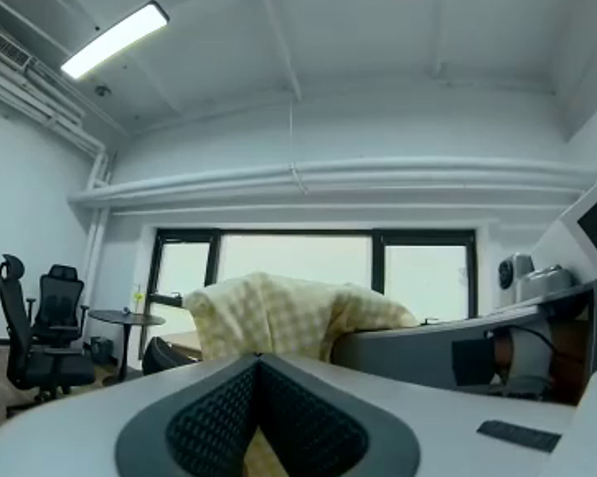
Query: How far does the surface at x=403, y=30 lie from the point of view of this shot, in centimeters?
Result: Somewhere near 191 cm.
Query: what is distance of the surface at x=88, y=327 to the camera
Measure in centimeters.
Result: I'd estimate 260 cm.
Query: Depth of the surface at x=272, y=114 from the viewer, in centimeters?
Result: Looks like 264 cm.
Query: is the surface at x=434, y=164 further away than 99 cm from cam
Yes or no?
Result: yes
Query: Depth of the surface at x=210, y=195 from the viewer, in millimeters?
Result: Around 2436 mm.
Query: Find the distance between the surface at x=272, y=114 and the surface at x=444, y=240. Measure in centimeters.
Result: My estimate is 223 cm.
